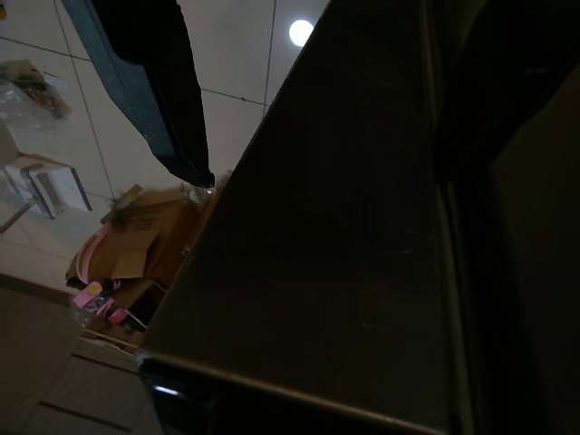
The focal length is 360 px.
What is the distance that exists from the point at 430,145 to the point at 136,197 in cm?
114.8

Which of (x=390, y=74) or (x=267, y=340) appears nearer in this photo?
(x=267, y=340)

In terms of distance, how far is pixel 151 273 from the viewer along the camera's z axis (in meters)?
0.960

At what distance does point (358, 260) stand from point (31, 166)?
1.273 metres

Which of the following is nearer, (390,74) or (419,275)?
(419,275)

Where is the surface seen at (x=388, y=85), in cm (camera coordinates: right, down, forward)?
(3.1, -4.4, 11.3)

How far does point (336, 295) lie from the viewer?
2.71 inches

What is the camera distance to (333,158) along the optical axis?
93mm

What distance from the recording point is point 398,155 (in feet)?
0.309

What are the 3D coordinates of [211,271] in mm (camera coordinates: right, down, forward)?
(-16, 9, 71)

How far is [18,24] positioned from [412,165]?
110.8 centimetres

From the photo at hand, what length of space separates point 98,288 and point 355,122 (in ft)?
3.470

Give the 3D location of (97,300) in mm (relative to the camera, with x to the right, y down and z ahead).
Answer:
(-544, 216, 1006)

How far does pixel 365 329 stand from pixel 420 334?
10 millimetres

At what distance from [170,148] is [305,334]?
0.170 ft

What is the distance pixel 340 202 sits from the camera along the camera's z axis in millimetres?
83

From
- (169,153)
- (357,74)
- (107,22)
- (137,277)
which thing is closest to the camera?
(107,22)

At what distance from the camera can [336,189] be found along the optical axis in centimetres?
8.6

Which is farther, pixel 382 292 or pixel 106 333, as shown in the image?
pixel 106 333

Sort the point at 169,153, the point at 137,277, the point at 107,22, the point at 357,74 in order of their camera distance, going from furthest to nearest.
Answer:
the point at 137,277
the point at 357,74
the point at 169,153
the point at 107,22

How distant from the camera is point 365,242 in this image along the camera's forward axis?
76mm

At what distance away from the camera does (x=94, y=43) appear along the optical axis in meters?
0.062

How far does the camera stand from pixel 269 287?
0.228 feet
